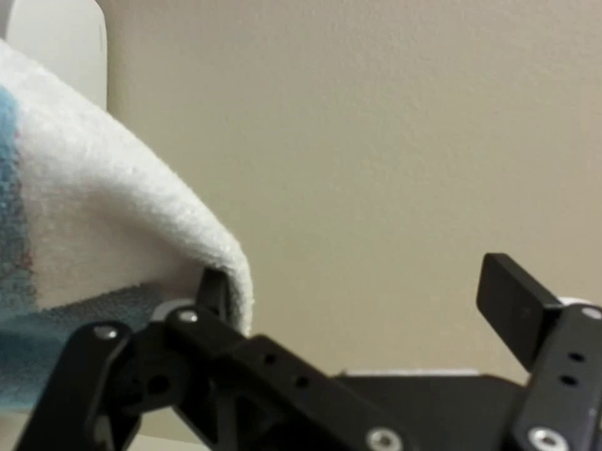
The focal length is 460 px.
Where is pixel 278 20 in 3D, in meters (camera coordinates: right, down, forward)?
(-0.031, -0.282, 0.631)

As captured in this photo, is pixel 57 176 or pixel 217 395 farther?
pixel 57 176

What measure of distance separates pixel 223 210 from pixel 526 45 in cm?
45.5

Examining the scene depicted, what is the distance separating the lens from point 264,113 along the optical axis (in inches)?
25.36

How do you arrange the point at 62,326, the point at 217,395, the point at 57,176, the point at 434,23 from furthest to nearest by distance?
the point at 434,23 → the point at 62,326 → the point at 57,176 → the point at 217,395

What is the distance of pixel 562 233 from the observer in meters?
0.63

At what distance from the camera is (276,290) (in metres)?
0.67

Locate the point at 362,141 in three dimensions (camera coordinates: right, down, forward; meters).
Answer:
(0.082, -0.115, 0.634)

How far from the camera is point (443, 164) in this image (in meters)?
0.63

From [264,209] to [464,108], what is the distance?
0.30 m

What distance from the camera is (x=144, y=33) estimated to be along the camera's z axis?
0.66 metres

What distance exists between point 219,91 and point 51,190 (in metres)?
0.56

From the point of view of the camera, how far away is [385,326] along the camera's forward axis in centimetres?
66.0

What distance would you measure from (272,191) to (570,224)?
0.40m

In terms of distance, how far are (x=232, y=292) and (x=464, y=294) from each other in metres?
0.56

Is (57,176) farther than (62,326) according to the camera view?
No

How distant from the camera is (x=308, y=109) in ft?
2.09

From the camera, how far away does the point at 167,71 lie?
2.150 feet

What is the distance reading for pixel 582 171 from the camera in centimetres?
62.4

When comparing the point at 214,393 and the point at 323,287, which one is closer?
the point at 214,393

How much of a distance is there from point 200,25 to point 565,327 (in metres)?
0.65

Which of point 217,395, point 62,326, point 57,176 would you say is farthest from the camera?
point 62,326

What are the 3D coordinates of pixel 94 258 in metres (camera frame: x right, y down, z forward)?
(-0.064, 0.010, 0.138)
